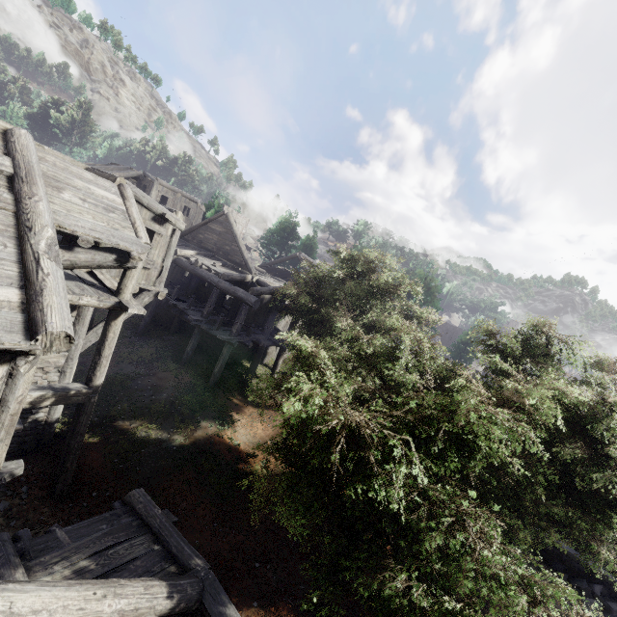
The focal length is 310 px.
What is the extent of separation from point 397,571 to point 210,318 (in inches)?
560

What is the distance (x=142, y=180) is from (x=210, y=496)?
90.2 feet

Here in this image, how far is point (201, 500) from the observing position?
10.4 metres

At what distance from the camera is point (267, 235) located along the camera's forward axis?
182 ft

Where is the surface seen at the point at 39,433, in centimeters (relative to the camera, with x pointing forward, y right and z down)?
(1021, -892, 413)

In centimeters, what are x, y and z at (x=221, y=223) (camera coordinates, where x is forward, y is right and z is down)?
(2094, -592, -579)

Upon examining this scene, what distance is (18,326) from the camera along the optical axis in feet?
15.3

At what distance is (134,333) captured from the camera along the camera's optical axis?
62.7 feet

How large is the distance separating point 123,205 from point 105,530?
25.8 feet

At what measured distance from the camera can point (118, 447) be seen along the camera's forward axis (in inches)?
436

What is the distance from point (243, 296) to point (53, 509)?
1023 centimetres

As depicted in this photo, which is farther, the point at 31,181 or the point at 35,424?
the point at 35,424

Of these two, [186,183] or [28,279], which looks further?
[186,183]

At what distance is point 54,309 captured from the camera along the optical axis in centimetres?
493

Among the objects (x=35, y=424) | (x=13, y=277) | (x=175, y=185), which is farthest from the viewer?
(x=175, y=185)

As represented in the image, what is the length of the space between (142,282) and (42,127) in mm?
65223

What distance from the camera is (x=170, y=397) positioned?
13945 mm

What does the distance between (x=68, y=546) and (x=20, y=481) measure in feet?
20.6

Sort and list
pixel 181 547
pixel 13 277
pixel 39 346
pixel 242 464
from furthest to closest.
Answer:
1. pixel 242 464
2. pixel 181 547
3. pixel 13 277
4. pixel 39 346

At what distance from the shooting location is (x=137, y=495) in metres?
6.50

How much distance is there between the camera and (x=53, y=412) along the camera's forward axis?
10.2m

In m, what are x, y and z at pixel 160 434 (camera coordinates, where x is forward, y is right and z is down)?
(12.26, -5.88, 5.00)

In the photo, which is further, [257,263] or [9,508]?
[257,263]
